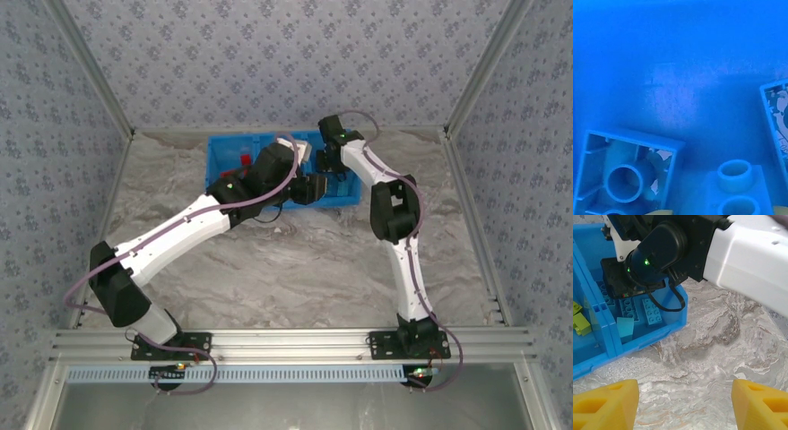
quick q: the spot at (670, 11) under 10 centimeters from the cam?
No

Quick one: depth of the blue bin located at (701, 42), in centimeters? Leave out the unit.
13.1

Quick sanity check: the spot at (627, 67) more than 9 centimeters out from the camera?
Yes

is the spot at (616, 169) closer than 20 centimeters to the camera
Yes

